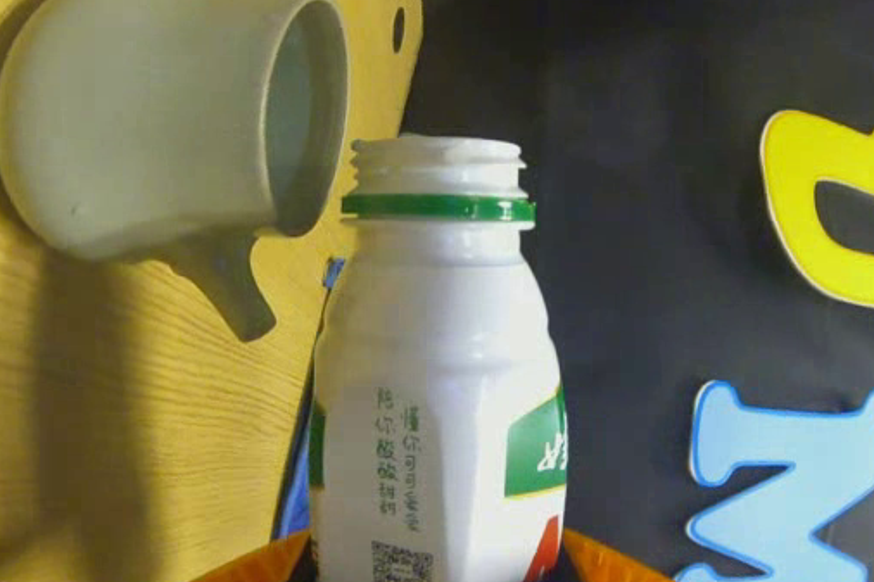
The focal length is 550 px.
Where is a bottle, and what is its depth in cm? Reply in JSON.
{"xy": [437, 404], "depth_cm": 9.0}
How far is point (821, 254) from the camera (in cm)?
54.6
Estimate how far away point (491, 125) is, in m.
0.635
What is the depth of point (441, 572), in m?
0.094
